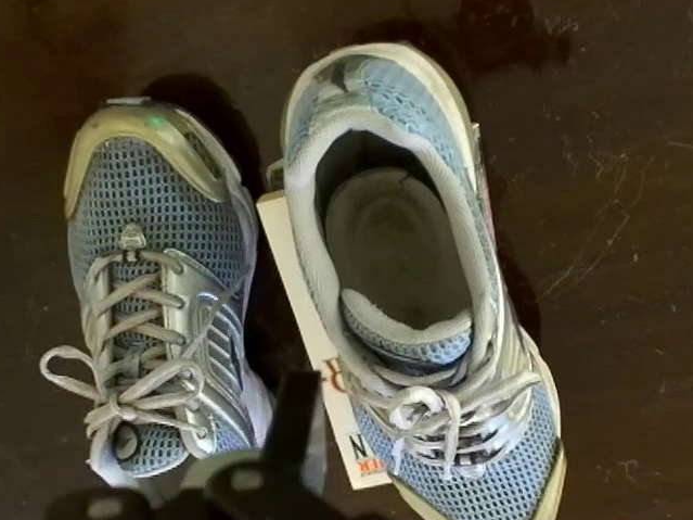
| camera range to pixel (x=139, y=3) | 433 mm. |
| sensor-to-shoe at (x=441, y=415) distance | 318 mm. |
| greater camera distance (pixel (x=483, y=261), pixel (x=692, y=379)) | Pixel (x=692, y=379). |
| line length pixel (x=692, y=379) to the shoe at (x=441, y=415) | 225 mm. |
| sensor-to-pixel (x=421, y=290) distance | 356 mm. |
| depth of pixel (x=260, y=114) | 444 mm. |
